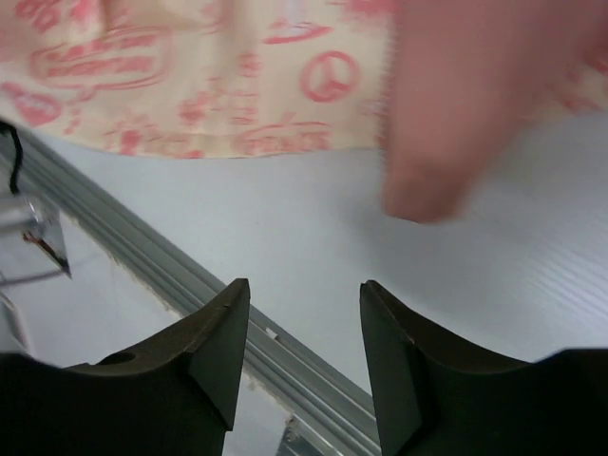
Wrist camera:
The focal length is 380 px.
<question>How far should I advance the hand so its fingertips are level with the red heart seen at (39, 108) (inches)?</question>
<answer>4.2in.</answer>
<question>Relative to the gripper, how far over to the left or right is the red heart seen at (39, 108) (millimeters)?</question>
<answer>Left: 148mm.</answer>
